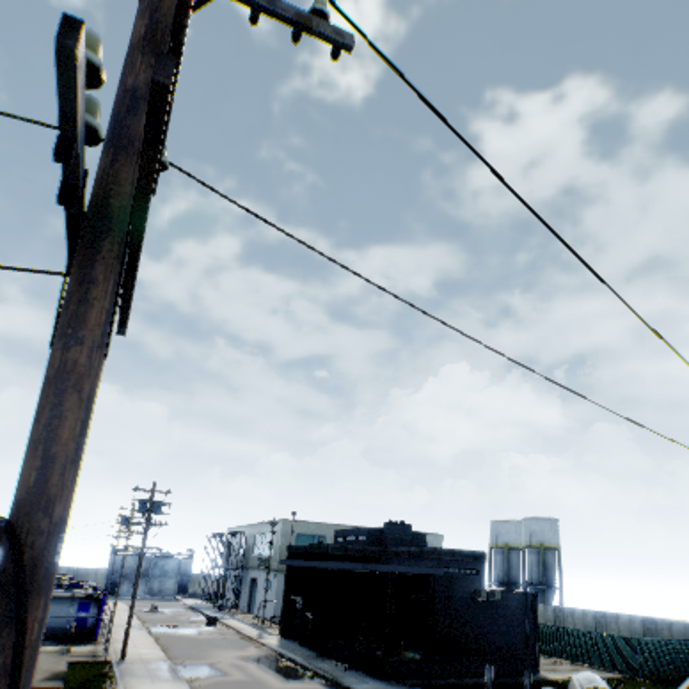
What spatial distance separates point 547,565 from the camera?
202 ft

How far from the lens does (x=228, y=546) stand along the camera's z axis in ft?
216

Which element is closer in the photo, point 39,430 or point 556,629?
point 39,430

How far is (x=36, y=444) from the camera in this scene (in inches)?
91.4

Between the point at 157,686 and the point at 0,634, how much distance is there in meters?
28.3

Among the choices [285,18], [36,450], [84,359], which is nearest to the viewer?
[36,450]

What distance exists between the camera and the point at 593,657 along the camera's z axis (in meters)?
37.8

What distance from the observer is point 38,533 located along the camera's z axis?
220cm

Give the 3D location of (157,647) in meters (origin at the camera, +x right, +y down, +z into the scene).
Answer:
(-12.04, 19.78, 36.18)

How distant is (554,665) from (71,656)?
31.0 m

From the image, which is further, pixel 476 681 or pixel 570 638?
pixel 570 638

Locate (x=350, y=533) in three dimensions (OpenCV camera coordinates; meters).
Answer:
(0.62, 15.32, 44.53)

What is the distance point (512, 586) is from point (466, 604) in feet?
123

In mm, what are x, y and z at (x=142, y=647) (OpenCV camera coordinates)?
(-12840, 19597, 35895)

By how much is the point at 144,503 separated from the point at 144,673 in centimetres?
930

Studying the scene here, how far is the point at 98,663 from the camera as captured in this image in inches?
1200

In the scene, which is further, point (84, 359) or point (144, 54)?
point (144, 54)

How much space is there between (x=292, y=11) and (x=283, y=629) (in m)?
48.0

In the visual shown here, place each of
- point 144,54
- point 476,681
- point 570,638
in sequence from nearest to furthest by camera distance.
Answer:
1. point 144,54
2. point 476,681
3. point 570,638

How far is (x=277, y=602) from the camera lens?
181 ft

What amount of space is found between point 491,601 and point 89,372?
122 feet

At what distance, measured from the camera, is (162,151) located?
3821mm

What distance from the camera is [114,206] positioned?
9.04ft
